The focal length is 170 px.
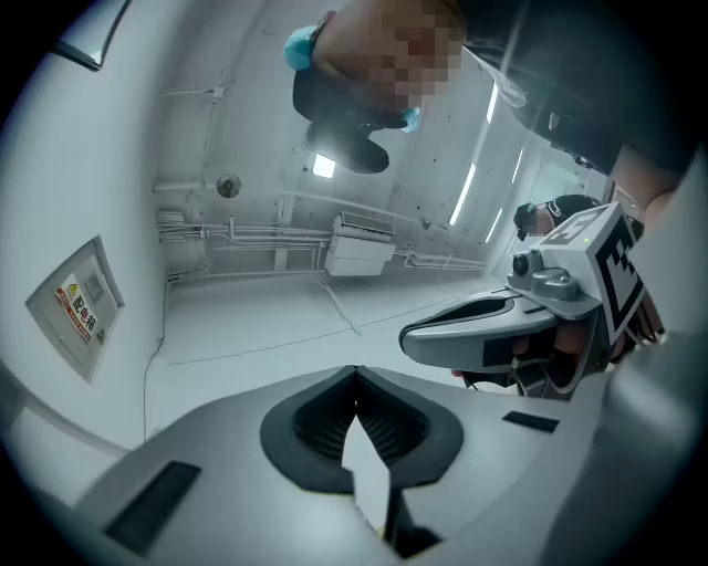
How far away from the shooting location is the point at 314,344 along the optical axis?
144.7cm

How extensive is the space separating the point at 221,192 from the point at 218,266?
0.884m

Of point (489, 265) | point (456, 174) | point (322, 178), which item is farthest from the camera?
point (489, 265)

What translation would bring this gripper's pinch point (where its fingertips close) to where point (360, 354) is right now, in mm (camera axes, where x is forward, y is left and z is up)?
(1377, -53, -593)

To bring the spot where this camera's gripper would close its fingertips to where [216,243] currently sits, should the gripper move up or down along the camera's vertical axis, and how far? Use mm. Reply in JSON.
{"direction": "up", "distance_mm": 481}

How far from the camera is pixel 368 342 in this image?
64.81 inches

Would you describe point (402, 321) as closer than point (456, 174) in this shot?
Yes

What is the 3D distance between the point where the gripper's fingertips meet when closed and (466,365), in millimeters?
82

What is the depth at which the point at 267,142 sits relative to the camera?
48.48 inches

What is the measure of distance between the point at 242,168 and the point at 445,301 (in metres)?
3.612

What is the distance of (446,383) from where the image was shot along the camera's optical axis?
1403 millimetres

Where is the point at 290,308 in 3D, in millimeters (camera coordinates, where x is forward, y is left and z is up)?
(1725, 678, -259)

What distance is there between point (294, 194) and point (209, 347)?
159.4 cm

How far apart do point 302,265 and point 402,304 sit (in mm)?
1544

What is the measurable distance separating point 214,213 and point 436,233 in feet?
14.907

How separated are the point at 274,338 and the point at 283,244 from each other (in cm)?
110.0

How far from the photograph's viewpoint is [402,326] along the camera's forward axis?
1991mm

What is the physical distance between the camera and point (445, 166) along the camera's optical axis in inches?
116.87

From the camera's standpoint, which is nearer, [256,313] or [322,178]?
[256,313]

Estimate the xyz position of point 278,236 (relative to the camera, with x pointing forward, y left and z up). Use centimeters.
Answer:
(178.1, 86.1, 56.1)

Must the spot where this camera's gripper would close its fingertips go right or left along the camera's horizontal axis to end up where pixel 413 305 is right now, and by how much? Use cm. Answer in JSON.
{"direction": "right", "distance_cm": 91.2}

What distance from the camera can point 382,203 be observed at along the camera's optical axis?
2.717m

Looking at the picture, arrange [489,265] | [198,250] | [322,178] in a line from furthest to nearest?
[489,265]
[322,178]
[198,250]

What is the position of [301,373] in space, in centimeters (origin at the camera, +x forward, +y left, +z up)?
(117.8, 40.2, -68.4)

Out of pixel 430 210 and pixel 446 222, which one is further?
pixel 446 222

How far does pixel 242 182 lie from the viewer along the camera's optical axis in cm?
133.9

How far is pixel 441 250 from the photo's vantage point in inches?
180.15
